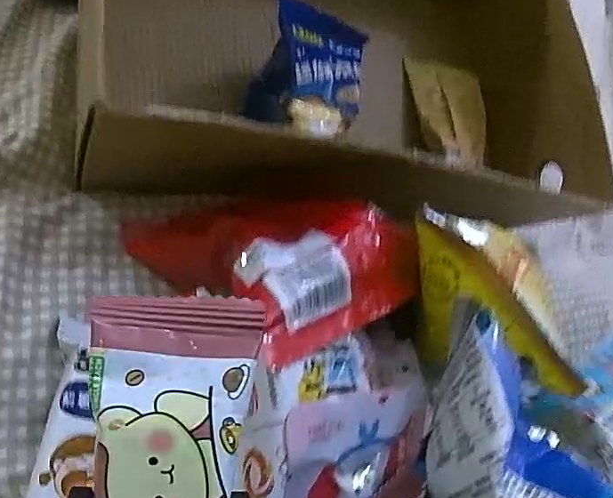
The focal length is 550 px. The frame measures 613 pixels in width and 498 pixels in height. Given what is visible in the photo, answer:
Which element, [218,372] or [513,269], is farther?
[513,269]

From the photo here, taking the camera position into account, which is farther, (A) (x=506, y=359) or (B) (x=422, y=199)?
(B) (x=422, y=199)

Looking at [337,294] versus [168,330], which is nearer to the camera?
[168,330]

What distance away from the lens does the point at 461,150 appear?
0.327 m

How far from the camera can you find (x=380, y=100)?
1.091 ft

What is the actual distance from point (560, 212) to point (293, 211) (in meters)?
0.174

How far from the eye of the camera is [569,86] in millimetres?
309

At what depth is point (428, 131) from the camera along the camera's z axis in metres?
0.331

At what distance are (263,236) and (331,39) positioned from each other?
5.82 inches

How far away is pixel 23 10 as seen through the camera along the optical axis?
27.4cm

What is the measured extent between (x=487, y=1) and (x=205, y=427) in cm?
37.6

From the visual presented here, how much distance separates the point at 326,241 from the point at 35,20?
0.222m

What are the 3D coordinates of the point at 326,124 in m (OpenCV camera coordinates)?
(0.012, -0.061, 0.265)

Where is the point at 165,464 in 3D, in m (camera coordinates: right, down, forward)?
(-0.027, 0.042, 0.099)

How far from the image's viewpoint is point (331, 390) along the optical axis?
0.173 meters

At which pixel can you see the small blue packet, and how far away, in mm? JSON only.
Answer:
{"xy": [316, 62], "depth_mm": 270}

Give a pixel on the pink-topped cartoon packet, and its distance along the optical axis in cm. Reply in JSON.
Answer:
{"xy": [164, 480], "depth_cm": 9.8}

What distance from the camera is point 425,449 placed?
0.596 feet

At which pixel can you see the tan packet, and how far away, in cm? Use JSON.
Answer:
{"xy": [447, 110], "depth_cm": 33.9}

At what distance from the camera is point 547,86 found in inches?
12.79

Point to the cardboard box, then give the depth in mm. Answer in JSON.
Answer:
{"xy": [329, 154], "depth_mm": 203}
